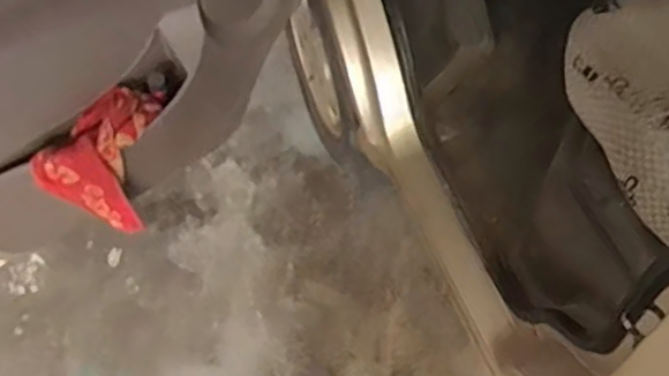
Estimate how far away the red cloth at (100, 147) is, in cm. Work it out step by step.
Edges: (138, 90), (114, 228)
Actual span ≈ 22.3 cm
Span in the image = √((138 − 114)² + (228 − 90)²) = 140 px
Focal length ≈ 720 px
Depth = focal length × actual span ÷ span in the image = 720 × 22.3 ÷ 140 = 114.7 cm
